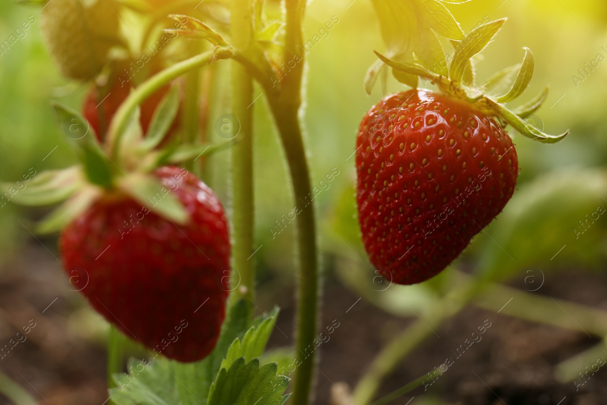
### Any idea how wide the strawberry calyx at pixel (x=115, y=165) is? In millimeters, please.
41 millimeters

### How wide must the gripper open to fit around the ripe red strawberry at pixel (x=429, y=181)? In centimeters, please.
3 centimeters

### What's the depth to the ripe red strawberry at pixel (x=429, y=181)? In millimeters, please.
150 millimeters

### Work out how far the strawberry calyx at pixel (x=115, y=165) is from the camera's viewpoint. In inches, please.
6 inches

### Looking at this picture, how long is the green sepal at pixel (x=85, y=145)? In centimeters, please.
2 centimeters

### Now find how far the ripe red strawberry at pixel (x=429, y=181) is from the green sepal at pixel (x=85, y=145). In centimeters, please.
6 centimeters

